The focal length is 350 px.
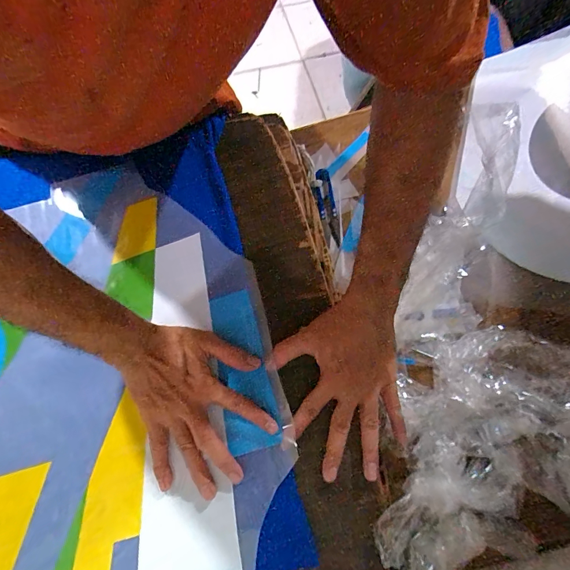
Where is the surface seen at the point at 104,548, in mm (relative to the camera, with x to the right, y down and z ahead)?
(-181, 265, 350)

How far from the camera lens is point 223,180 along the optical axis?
0.471 metres

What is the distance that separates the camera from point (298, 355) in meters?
0.382

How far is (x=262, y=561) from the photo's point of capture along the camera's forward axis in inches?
13.43

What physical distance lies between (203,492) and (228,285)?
0.224 m

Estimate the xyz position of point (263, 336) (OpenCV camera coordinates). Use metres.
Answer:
(-0.024, 0.060, 0.401)

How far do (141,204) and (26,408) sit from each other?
0.917 feet

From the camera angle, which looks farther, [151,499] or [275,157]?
[275,157]

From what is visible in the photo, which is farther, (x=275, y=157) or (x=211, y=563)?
(x=275, y=157)

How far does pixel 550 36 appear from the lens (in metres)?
0.545

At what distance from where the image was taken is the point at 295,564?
1.110 feet

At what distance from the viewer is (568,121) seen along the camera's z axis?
1.488 feet

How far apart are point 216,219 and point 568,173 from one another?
0.449m

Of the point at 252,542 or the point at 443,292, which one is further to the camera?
the point at 443,292

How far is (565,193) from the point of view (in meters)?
0.431

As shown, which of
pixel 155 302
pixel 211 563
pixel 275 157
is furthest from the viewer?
pixel 275 157

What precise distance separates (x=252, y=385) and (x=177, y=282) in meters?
0.158

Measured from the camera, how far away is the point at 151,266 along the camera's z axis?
440mm

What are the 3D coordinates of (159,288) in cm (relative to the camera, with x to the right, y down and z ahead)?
(-15.6, 0.4, 43.3)

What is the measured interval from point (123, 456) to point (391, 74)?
1.527 feet

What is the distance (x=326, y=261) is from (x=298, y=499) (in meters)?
0.273

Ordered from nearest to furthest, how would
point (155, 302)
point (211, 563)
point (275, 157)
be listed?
1. point (211, 563)
2. point (155, 302)
3. point (275, 157)

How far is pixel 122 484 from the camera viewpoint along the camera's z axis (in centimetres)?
36.7
